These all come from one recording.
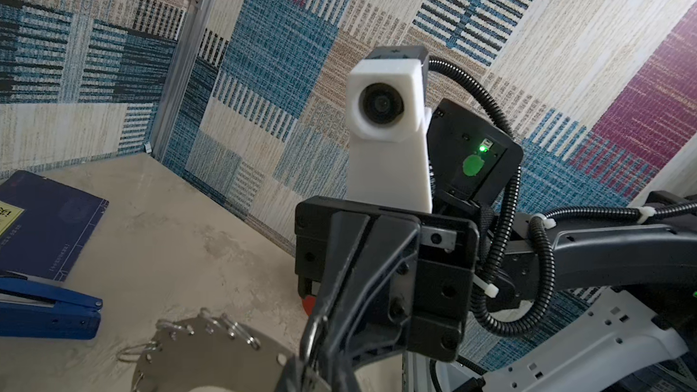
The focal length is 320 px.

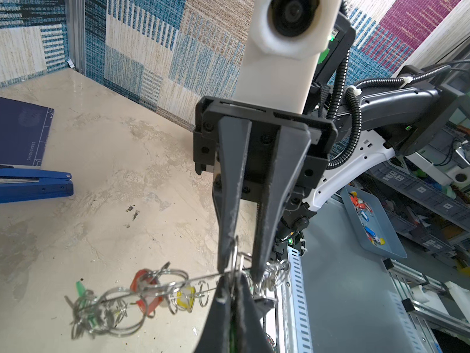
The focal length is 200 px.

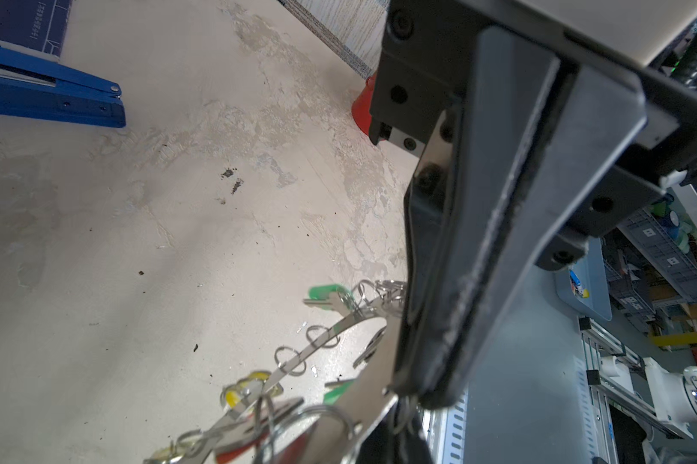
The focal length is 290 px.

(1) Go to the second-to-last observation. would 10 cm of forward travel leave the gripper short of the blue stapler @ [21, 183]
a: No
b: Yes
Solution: b
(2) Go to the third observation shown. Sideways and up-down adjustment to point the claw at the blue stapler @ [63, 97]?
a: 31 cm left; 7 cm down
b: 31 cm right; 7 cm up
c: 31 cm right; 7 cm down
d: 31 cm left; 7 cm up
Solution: d
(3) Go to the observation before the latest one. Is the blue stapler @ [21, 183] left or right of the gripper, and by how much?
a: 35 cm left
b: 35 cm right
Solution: a
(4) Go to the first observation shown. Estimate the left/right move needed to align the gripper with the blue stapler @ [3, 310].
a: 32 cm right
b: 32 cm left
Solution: b
